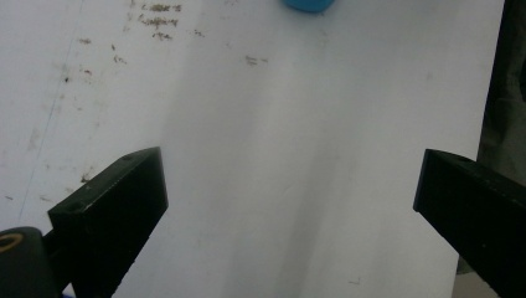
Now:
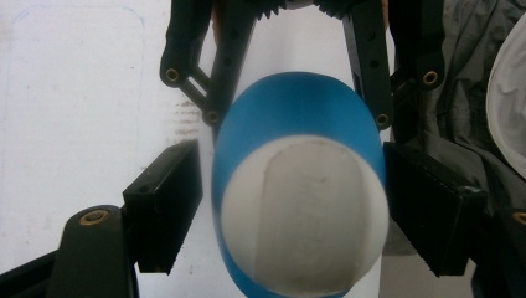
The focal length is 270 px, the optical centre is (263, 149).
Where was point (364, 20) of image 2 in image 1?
moved
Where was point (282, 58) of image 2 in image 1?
out of view
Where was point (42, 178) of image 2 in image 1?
out of view
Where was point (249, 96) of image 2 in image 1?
moved
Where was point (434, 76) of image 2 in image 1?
moved
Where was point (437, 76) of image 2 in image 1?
moved
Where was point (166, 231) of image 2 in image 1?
on the gripper
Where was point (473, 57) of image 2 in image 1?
out of view
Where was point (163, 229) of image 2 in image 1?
on the gripper
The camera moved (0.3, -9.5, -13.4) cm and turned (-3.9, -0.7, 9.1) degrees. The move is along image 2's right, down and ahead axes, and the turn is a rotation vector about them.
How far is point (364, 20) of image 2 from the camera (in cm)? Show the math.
Match in image 1: it moved, so can't triangulate
Estimated depth ≈ 7.6 cm
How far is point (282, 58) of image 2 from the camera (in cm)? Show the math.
Match in image 1: out of view, so can't triangulate
Estimated depth ≈ 31.9 cm
